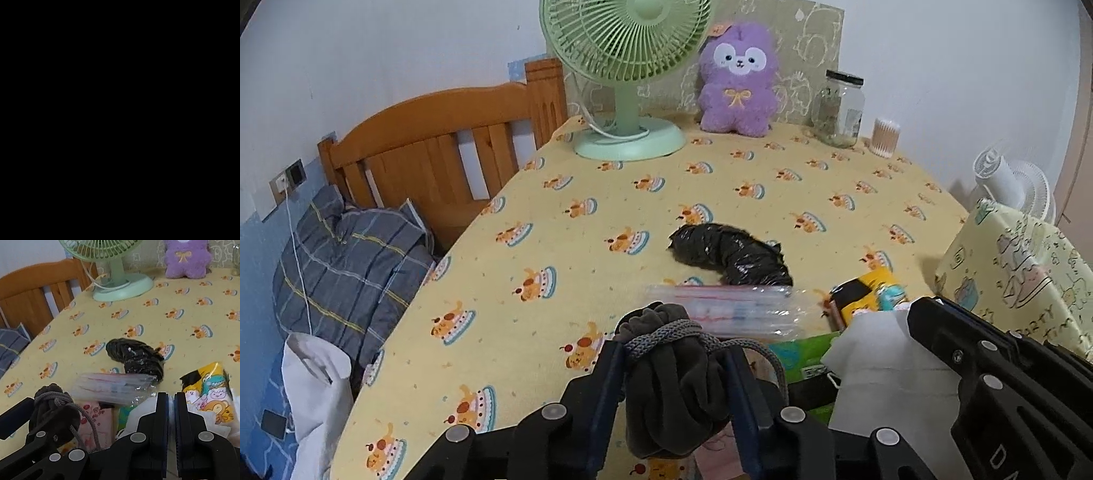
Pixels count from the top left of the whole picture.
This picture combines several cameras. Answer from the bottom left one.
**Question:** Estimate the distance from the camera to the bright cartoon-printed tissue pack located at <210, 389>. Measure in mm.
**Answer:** 160

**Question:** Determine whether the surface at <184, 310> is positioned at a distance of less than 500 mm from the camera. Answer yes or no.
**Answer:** Yes

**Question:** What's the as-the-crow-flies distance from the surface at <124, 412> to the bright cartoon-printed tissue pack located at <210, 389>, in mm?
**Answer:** 85

